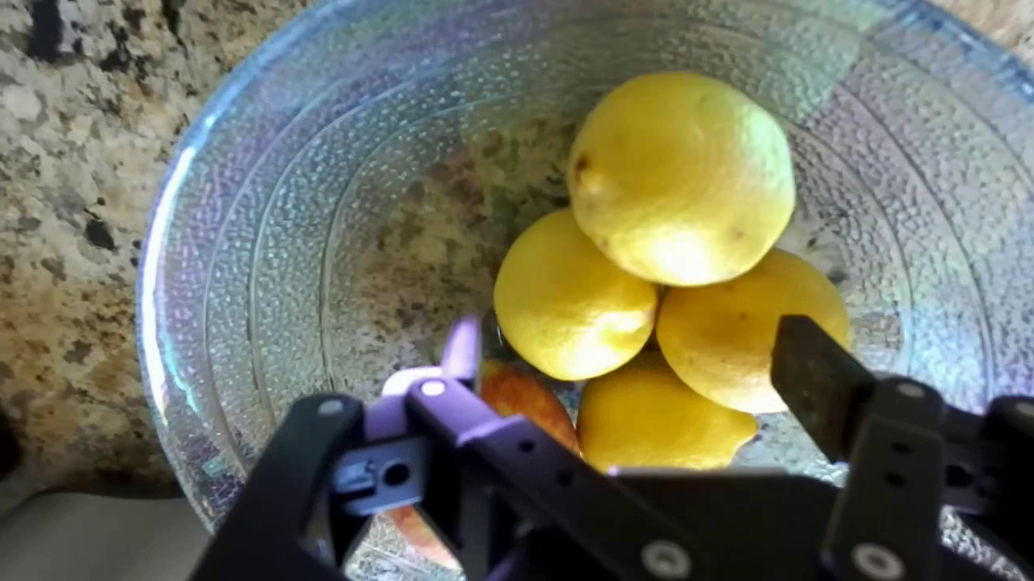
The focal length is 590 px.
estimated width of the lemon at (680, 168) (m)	0.062
